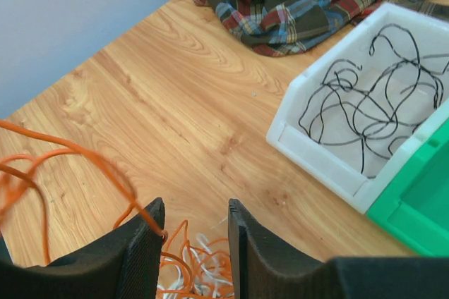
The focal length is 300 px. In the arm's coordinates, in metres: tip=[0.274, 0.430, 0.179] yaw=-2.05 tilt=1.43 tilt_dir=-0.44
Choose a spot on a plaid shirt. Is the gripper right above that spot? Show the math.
Plaid shirt: pixel (279, 26)
Spot straight below the gripper: (242, 279)
Gap right in the image ≈ 0.072 m
Gap up in the image ≈ 0.327 m
Image right, in the arm's axes = (cos(yaw), sin(yaw)) = (cos(-2.05), sin(-2.05)) = (-0.461, -0.887)
Image up, in the arm's axes = (-sin(yaw), cos(yaw)) = (0.887, -0.461)
Move = gap right * image right + gap up * image up = 0.072 * (-0.461, -0.887) + 0.327 * (0.887, -0.461) = (0.257, -0.215) m
Target = tip + move = (0.274, 0.430) + (0.257, -0.215) = (0.531, 0.215) m
Length of the move = sqrt(0.257^2 + (-0.215)^2) = 0.335 m
Lined up (within 0.02 m)? 0.335 >= 0.02, so no
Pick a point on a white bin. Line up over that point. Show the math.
White bin: pixel (329, 160)
Spot straight below the gripper: (242, 279)
Gap right in the image ≈ 0.091 m
Gap up in the image ≈ 0.091 m
Image right, in the arm's axes = (cos(yaw), sin(yaw)) = (cos(-2.05), sin(-2.05)) = (-0.461, -0.887)
Image up, in the arm's axes = (-sin(yaw), cos(yaw)) = (0.887, -0.461)
Move = gap right * image right + gap up * image up = 0.091 * (-0.461, -0.887) + 0.091 * (0.887, -0.461) = (0.039, -0.123) m
Target = tip + move = (0.274, 0.430) + (0.039, -0.123) = (0.313, 0.307) m
Length of the move = sqrt(0.039^2 + (-0.123)^2) = 0.129 m
Already lined up (within 0.02 m)? 0.129 >= 0.02, so no
